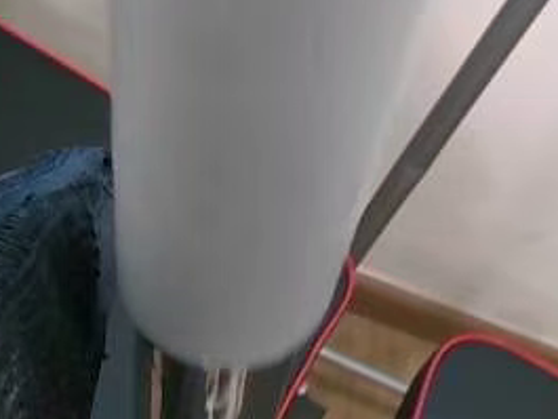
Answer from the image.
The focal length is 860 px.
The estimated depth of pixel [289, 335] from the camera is 8.5 centimeters.
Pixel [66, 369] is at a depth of 8.2 centimeters.
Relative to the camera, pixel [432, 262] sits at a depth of 88.0 centimeters.
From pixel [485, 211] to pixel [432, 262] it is 9.9 centimeters.
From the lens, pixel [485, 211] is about 80.5 centimeters away.
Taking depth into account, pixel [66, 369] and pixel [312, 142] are 3.5 centimeters apart.
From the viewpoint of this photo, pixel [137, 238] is 7.6 centimeters away.
